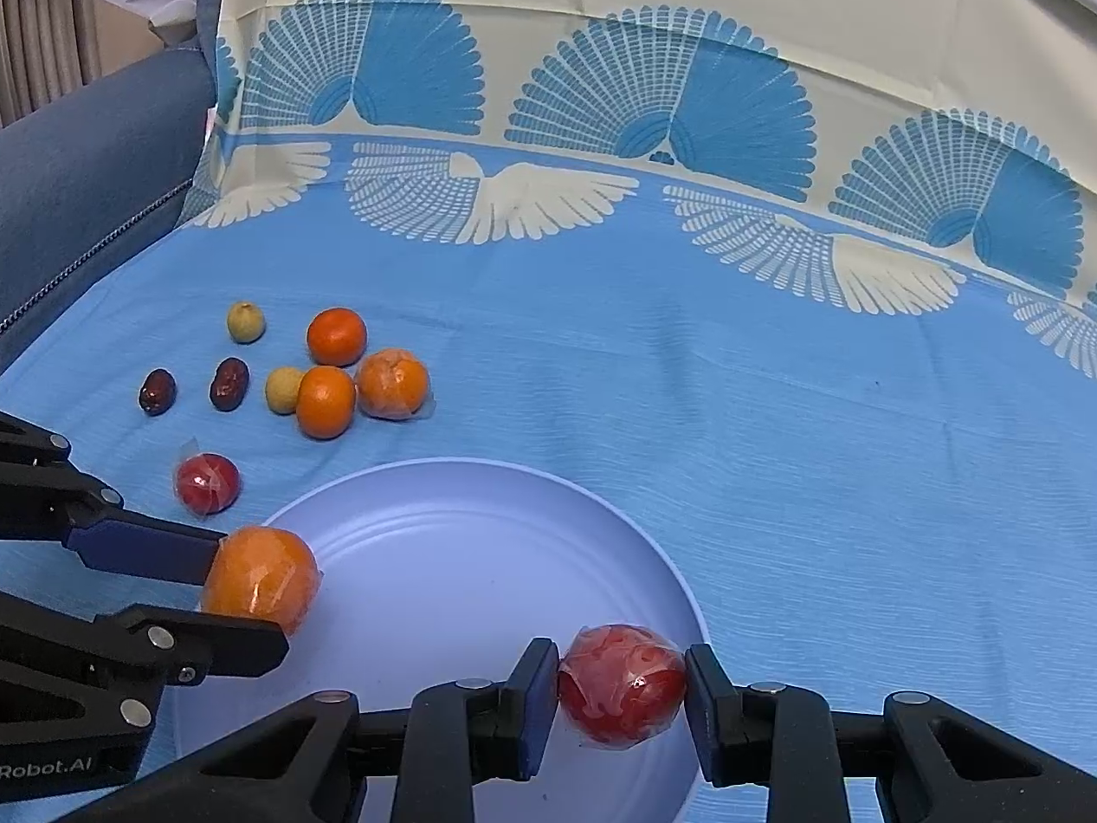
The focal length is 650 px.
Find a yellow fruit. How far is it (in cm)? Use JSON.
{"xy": [283, 384], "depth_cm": 31.8}
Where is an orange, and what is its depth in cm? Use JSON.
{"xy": [326, 392], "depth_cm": 30.7}
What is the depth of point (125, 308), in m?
0.37
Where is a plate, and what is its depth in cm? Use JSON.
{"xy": [447, 564], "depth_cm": 26.7}
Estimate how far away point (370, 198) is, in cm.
50.2
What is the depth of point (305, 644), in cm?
23.3
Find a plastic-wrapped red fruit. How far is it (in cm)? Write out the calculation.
Position in the image: (620, 684)
Opposite edges: (621, 625), (621, 748)
Size in the image = 748 - 625 = 123 px
Physical size ~ 2.8 cm
Distance from the camera = focal length * physical size / size in the image = 650 * 2.8 / 123 = 14.8 cm
